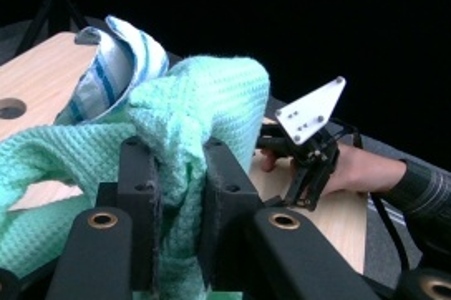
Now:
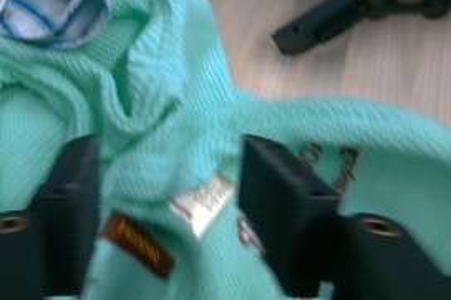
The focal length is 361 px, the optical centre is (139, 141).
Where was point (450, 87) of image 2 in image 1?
[330, 237]
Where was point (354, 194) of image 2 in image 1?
hidden
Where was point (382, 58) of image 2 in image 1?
hidden
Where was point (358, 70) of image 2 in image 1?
hidden
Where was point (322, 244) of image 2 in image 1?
on the gripper
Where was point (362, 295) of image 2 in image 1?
on the gripper
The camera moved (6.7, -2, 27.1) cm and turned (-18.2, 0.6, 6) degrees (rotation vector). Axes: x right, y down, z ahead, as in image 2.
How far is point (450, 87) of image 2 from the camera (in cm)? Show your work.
Match in image 1: (330, 237)
Lens distortion: small
With the camera's turn undone = (330, 237) rotated by (18.2, -0.6, -6) degrees = (324, 101)
Disparity in x = 324 − 450 = -126 px
Pixels from centre = 324 − 139 = 185 px
Depth = (focal length × move right − pixels from centre × move ahead) / disparity = (361 × 6.7 − 185 × 27.1) / (-126) = (2418.7 − 5013.5) / (-126) = -2594.8 / (-126) = 20.6 cm
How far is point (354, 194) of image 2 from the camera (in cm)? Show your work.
Match in image 1: hidden, so can't triangulate
Depth ≈ 16.4 cm
